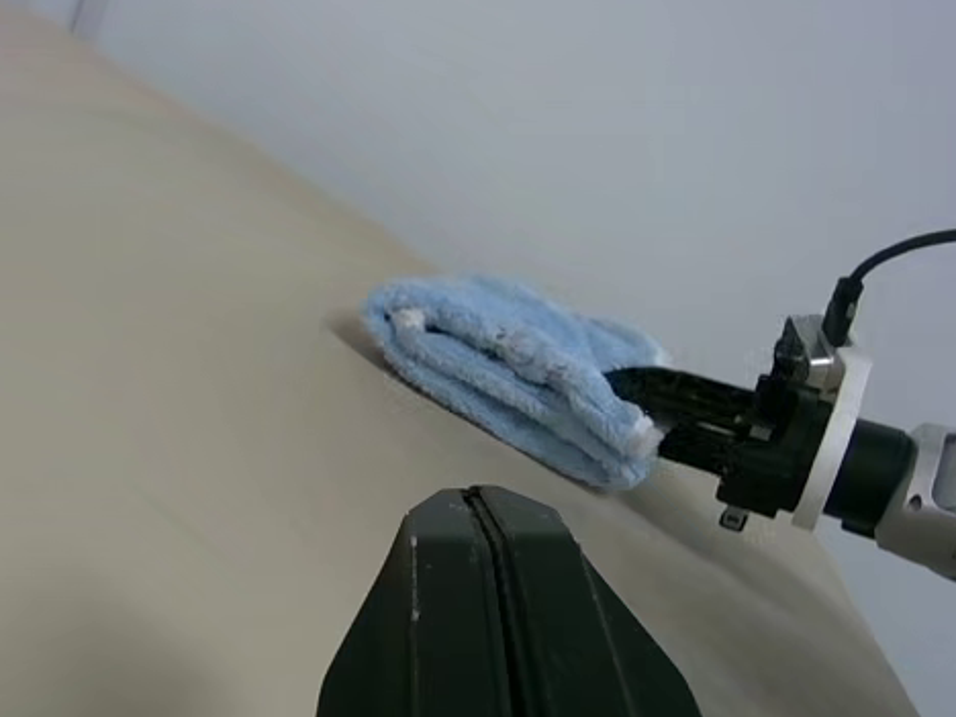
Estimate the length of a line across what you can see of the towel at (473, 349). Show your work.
True size ≈ 14.9 cm
Opposite edges: (364, 304), (652, 425)
Size in the image = √((652 - 364)² + (425 - 304)²) = 312 px
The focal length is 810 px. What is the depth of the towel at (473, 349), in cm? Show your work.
Distance = focal length × true size / size in the image = 810 × 14.9 / 312 = 38.7 cm
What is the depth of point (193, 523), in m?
0.214
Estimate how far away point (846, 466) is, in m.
0.347
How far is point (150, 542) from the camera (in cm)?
19.8
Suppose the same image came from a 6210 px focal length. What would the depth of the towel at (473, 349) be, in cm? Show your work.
Distance = focal length × true size / size in the image = 6210 × 14.9 / 312 = 296.6 cm
